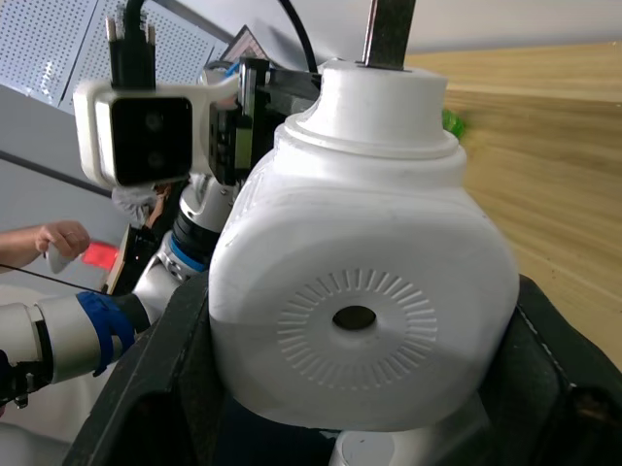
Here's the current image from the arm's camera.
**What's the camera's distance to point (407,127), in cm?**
Approximately 6.5 cm.

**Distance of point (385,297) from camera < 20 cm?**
Yes

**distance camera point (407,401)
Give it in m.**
About 0.081 m from the camera.

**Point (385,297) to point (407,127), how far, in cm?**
My estimate is 3.1 cm.

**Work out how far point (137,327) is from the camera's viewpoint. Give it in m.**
Point (137,327) sits about 0.313 m away.

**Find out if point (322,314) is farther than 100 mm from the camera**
No

